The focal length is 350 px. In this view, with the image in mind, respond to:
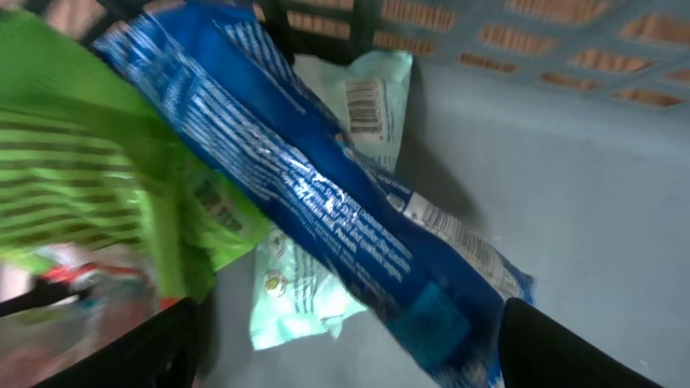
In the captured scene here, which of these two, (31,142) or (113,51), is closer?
(31,142)

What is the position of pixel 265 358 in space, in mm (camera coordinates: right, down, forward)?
(-44, 89, 190)

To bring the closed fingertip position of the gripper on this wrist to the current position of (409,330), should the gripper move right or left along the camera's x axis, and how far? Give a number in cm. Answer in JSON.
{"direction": "right", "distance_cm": 1.8}

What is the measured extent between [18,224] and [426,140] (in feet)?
0.52

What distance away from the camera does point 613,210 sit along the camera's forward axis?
18.4 cm

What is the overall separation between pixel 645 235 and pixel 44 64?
26.4 centimetres

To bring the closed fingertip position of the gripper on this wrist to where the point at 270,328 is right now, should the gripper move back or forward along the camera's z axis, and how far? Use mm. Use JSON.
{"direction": "forward", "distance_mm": 62}

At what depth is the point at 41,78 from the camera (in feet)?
0.30

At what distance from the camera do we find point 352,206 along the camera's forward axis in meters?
0.10

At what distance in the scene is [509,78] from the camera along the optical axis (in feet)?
0.54

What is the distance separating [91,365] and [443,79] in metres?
0.17

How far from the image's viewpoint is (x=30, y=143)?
0.296 feet

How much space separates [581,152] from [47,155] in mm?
222

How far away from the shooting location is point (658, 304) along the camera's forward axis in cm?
18.8

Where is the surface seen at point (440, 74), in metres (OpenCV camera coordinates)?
(0.046, -0.059, 0.172)

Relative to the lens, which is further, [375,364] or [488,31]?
[375,364]

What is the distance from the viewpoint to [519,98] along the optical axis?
7.00 inches

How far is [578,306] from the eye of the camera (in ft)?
0.62

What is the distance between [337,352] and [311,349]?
1.5cm

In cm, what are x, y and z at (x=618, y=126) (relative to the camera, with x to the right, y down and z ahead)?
(14.1, -3.6, 18.0)

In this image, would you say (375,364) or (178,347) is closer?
(178,347)

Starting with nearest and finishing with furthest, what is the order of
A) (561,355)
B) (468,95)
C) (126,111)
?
1. (561,355)
2. (126,111)
3. (468,95)

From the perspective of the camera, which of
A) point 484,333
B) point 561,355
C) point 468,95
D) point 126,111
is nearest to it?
point 561,355

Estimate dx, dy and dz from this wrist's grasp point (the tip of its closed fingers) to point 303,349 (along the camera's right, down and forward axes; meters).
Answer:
(-0.022, 0.050, 0.094)

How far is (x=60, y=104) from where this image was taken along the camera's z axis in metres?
0.10

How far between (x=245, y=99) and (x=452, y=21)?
0.08 m

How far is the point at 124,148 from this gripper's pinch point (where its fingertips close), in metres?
0.09
